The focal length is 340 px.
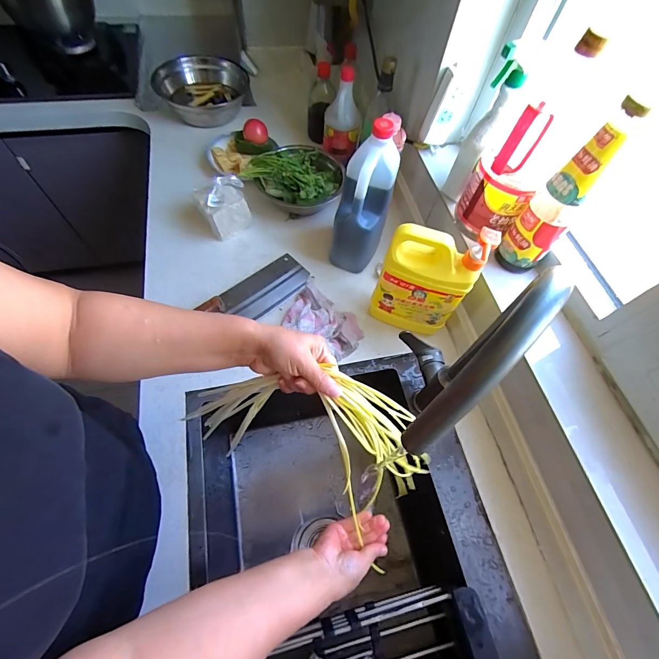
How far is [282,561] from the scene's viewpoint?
39.0 centimetres

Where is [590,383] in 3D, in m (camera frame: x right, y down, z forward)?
(0.391, 0.081, 0.511)

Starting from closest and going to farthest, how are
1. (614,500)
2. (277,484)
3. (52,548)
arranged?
(52,548) → (614,500) → (277,484)

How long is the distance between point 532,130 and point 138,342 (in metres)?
0.56

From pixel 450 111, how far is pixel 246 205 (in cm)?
45.0

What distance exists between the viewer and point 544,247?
1.712ft

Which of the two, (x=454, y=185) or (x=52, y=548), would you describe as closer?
(x=52, y=548)

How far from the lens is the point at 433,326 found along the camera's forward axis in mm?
648

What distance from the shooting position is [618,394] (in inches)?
19.78

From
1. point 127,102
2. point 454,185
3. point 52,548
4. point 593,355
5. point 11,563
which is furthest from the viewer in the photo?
point 127,102

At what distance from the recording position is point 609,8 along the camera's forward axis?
0.56m

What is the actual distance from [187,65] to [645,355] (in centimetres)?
137.4

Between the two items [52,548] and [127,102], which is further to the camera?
[127,102]

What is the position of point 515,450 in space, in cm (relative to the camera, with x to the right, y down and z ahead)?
(31.5, 20.5, 57.9)

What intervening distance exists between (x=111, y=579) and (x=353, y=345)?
463 mm

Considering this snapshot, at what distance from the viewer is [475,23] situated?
23.22 inches

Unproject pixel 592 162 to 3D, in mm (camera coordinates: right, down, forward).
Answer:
(330, -209, 429)

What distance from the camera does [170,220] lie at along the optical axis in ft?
2.62

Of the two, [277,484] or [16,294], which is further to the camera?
[277,484]

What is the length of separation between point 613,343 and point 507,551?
0.35 m

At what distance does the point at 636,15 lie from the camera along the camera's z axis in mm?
562

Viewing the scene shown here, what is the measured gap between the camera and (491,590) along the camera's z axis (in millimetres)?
496

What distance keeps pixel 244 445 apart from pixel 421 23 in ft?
3.57
